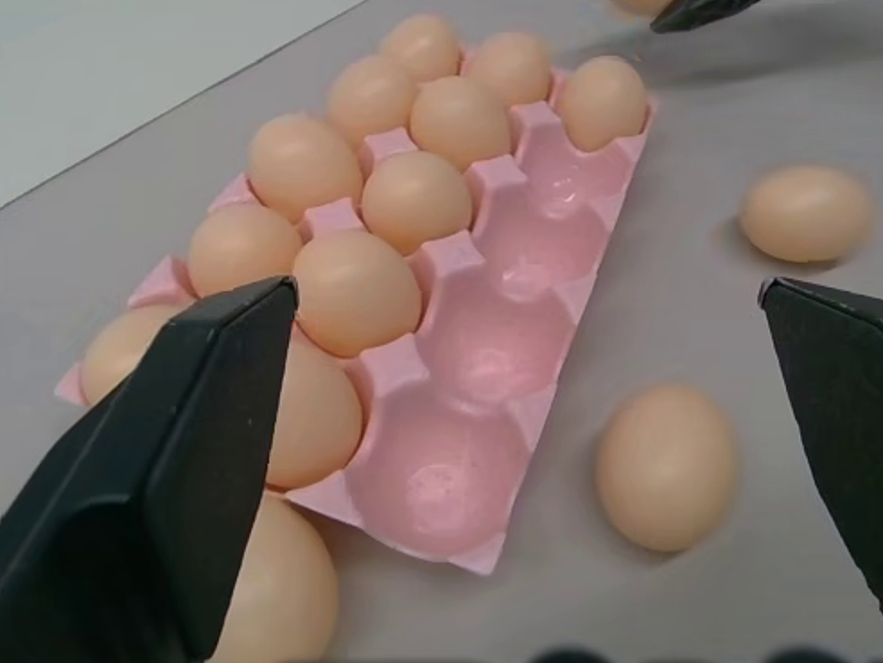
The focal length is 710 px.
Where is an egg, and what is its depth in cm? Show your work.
Position in the image: (668, 450)
Opposite edges: (667, 385), (667, 550)
Size in the image = 550 - 385 = 165 px
Physical size ≈ 4.4 cm
Depth = focal length × physical size / size in the image = 710 × 4.4 / 165 = 18.9 cm
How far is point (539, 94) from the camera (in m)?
0.302
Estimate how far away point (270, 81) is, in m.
0.362
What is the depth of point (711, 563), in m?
0.193
